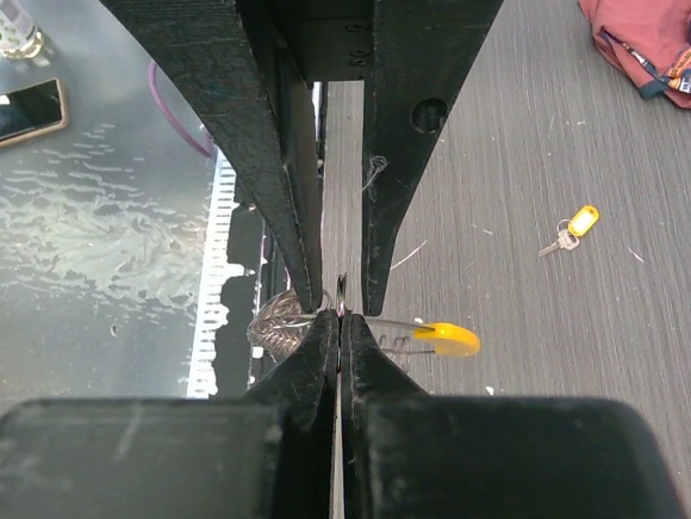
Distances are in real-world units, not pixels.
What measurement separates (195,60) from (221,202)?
510 mm

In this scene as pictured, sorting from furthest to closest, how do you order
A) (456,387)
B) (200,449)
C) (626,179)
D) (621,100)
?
1. (621,100)
2. (626,179)
3. (456,387)
4. (200,449)

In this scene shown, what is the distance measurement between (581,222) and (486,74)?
23.8cm

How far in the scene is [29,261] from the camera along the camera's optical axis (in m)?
0.56

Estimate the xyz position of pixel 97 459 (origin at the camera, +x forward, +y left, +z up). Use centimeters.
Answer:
(3.2, 1.7, -1.4)

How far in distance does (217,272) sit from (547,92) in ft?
1.59

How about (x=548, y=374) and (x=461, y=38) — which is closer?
(x=461, y=38)

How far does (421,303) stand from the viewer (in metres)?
0.53

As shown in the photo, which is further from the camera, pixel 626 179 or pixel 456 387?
pixel 626 179

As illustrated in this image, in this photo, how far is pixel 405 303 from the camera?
531 millimetres

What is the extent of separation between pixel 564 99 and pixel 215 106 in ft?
2.08

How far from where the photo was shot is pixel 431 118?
0.330 feet

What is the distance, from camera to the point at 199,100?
9.5 cm

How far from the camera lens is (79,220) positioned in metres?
0.57

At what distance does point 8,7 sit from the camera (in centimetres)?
60.0

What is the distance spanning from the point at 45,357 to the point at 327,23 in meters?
0.55

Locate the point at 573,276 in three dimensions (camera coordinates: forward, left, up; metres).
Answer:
(0.536, -0.263, -0.019)

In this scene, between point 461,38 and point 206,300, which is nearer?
point 461,38

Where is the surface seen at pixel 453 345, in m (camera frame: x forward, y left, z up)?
(0.186, -0.043, -0.034)

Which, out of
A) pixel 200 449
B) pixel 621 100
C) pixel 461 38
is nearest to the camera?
pixel 200 449

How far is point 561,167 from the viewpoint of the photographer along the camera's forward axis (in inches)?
22.93

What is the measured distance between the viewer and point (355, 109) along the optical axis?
62.0 cm

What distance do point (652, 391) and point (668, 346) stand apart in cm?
5.6
